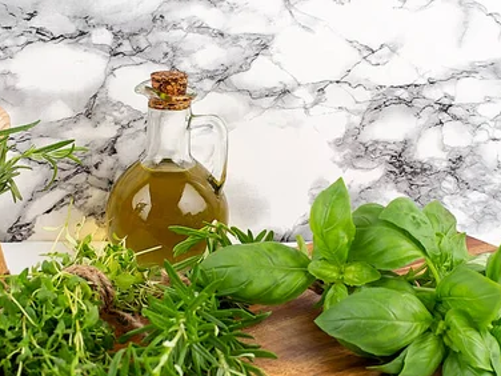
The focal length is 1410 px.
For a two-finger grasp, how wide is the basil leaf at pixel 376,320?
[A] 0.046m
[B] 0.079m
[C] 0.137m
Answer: A
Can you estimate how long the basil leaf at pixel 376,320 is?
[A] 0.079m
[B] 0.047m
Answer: A
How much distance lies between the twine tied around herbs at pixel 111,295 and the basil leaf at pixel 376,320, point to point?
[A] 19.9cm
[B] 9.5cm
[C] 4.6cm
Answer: A
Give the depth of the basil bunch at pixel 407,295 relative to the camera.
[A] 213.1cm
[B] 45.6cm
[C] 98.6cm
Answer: C
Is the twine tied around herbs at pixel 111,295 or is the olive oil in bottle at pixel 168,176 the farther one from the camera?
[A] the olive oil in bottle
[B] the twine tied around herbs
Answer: A
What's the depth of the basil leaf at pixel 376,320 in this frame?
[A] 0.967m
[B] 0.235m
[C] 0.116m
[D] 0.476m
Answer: A
